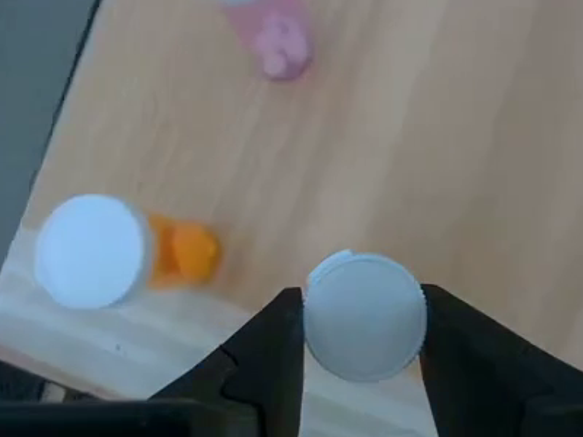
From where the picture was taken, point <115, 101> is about 174 millimeters away.
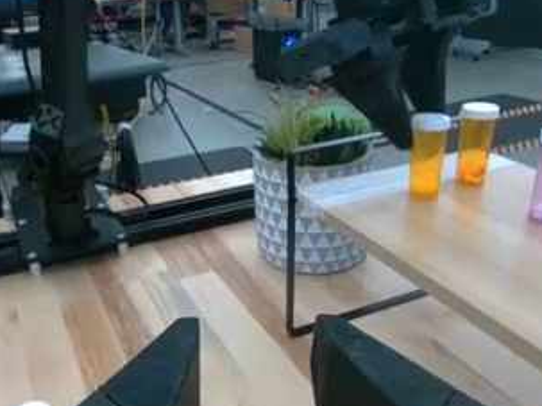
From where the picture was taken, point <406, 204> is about 457 millimeters away.
